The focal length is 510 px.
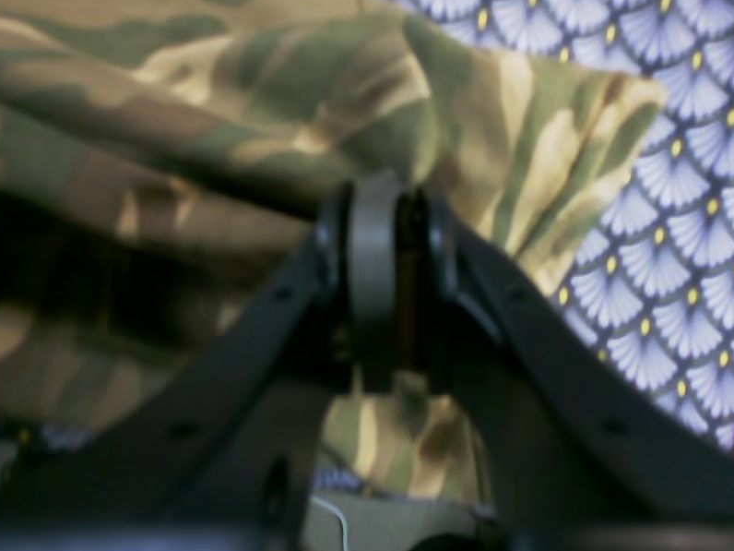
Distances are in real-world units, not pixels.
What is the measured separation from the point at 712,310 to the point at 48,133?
25.5 centimetres

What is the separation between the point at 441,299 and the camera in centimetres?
9.1

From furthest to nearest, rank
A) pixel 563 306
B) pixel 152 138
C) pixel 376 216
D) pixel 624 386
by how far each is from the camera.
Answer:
pixel 563 306 → pixel 152 138 → pixel 376 216 → pixel 624 386

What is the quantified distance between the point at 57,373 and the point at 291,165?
0.10 m

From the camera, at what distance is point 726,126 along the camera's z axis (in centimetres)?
21.2

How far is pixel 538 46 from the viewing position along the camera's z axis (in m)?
0.21

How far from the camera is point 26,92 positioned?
0.467 ft

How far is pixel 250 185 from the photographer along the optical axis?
0.489 feet

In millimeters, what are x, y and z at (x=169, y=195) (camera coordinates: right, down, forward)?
(-57, -23, 150)

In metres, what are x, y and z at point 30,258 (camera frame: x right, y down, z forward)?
(-0.102, -0.005, 0.161)

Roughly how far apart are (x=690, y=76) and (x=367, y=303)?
0.21 m

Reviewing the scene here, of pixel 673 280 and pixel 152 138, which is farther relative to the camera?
pixel 673 280

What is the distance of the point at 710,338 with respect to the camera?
21.1cm

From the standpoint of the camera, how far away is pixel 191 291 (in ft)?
0.53

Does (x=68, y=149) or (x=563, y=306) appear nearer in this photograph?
(x=68, y=149)

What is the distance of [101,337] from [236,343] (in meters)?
0.11

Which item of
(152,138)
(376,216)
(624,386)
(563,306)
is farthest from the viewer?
(563,306)

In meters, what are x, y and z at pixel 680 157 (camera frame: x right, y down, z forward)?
(0.139, -0.052, 0.211)

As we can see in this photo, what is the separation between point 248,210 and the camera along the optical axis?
0.495ft

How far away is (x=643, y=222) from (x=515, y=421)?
0.572ft

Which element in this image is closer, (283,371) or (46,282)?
(283,371)

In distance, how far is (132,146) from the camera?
146 millimetres

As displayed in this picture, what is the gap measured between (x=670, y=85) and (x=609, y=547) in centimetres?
23.4
